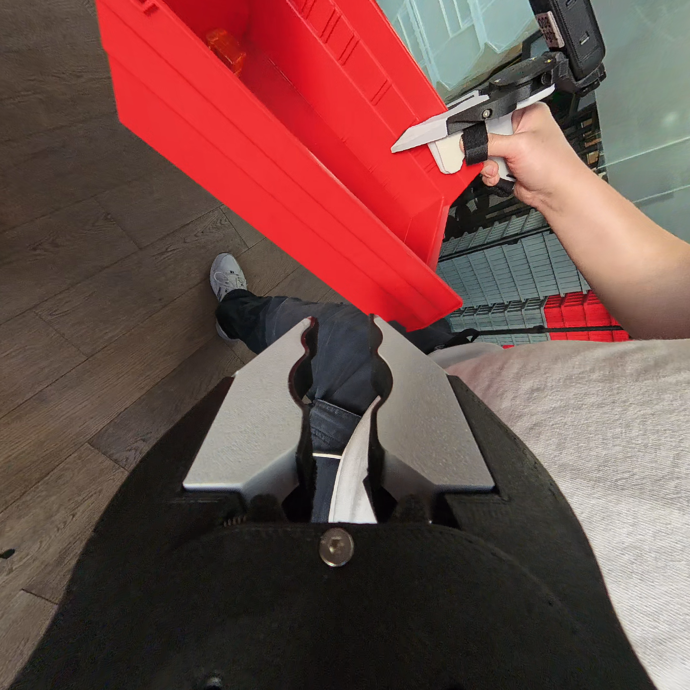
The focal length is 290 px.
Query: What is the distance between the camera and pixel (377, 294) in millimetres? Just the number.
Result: 254
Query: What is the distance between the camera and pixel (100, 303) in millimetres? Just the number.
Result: 807
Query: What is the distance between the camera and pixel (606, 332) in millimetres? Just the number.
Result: 1449
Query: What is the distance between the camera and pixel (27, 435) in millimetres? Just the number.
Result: 709
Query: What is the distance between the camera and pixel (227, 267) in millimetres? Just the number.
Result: 956
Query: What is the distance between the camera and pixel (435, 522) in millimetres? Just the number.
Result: 65
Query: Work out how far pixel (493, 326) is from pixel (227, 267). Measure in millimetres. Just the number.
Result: 1616
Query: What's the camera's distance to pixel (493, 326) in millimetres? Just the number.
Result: 1852
